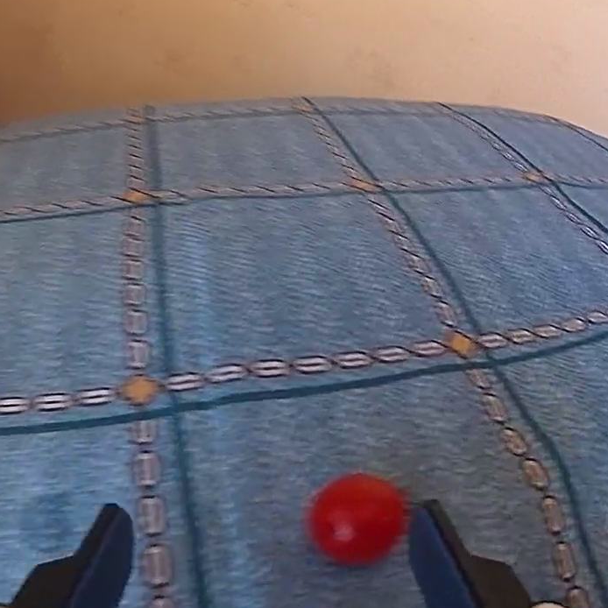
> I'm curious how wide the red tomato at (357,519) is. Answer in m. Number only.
0.026
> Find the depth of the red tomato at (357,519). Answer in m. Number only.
0.139
